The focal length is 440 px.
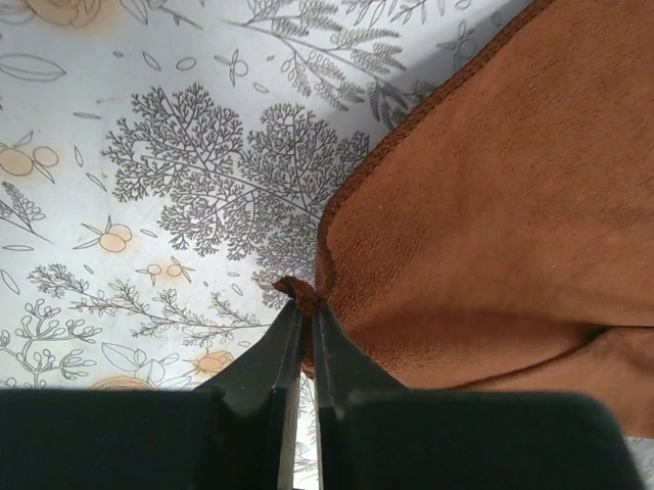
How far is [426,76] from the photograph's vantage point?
0.191 meters

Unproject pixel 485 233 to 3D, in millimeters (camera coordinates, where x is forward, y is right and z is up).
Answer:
(250, 89, 7)

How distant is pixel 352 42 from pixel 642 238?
0.247 m

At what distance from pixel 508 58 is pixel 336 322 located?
5.89 inches

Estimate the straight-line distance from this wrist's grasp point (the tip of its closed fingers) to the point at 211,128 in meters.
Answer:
0.084

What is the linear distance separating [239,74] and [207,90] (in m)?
0.014

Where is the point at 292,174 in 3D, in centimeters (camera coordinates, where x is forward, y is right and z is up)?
(19.8, -1.6, 3.2)

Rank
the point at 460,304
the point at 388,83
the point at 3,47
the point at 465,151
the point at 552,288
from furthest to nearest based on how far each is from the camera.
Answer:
the point at 552,288, the point at 460,304, the point at 465,151, the point at 388,83, the point at 3,47

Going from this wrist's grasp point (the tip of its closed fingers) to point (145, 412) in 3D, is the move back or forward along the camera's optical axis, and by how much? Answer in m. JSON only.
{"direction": "back", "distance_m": 0.116}

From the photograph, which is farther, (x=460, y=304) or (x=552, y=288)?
(x=552, y=288)

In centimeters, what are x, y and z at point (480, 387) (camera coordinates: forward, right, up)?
(32.2, 11.2, -10.4)

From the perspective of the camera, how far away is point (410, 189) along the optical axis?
0.713 ft

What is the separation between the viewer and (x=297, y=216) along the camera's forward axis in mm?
210

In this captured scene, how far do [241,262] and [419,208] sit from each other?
0.093 m

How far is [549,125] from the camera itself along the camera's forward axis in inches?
8.83

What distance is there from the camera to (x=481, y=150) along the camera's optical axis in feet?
0.719

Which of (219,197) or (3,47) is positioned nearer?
(3,47)

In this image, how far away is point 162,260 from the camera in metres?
0.202

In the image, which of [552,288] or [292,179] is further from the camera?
[552,288]

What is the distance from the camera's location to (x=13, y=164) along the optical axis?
162 mm

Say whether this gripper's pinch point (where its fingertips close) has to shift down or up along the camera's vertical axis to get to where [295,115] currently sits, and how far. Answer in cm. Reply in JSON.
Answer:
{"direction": "up", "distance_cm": 7.5}

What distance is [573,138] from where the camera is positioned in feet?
0.767

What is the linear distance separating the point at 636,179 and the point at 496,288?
0.340 feet

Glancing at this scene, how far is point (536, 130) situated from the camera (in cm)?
22.4

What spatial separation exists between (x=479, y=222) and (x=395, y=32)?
11.3 cm

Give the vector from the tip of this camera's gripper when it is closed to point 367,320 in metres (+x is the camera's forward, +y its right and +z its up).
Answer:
(0.102, 0.030, -0.022)

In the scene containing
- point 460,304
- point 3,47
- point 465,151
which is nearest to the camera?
point 3,47
